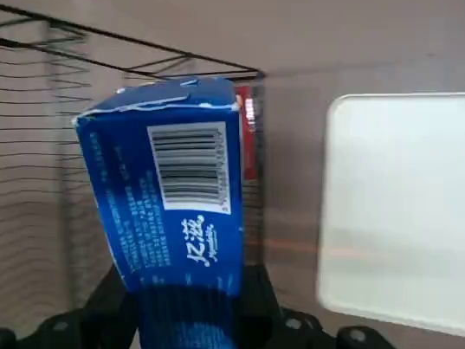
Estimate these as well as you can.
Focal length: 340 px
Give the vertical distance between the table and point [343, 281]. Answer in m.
0.00
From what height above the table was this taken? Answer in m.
0.60
